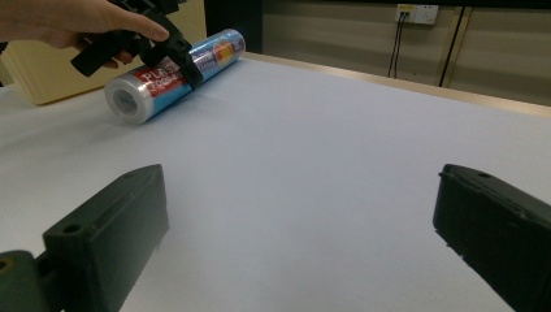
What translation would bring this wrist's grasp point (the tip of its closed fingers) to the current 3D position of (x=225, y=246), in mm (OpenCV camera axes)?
(-44, 57, 85)

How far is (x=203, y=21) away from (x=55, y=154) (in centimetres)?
38.4

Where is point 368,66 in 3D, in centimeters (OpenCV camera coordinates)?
(51.3, -48.8, 154.9)

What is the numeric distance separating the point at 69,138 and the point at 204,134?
16.2 centimetres

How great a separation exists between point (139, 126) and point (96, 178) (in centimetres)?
10.1

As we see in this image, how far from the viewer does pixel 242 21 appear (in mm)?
1167

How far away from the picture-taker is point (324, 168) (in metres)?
0.265

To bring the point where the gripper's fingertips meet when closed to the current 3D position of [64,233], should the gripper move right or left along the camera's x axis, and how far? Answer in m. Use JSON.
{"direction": "left", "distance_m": 0.051}

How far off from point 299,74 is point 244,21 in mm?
843

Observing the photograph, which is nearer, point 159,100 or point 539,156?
point 539,156

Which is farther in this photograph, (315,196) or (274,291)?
(315,196)

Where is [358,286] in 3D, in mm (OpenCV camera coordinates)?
(50, 79, 169)

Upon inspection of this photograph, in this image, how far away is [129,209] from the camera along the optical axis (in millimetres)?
70

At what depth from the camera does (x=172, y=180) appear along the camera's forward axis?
261 millimetres

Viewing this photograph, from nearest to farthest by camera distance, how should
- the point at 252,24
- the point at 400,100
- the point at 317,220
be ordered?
the point at 317,220 < the point at 400,100 < the point at 252,24

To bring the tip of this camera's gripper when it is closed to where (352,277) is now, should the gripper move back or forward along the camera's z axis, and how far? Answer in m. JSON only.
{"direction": "forward", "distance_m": 0.062}

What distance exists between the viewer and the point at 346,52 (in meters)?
1.583

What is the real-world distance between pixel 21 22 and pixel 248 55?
0.400m

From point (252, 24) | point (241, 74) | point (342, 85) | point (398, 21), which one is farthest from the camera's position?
point (398, 21)

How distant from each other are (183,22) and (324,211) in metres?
0.472

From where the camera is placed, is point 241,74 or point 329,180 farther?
point 241,74

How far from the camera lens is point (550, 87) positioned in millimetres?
1160

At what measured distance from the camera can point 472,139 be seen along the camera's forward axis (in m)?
0.294

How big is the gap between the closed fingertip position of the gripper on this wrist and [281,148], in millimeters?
182

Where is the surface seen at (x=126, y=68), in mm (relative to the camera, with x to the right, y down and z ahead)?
(-252, -149, 478)

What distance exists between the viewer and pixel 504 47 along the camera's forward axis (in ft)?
3.895

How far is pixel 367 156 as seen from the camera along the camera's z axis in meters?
0.278
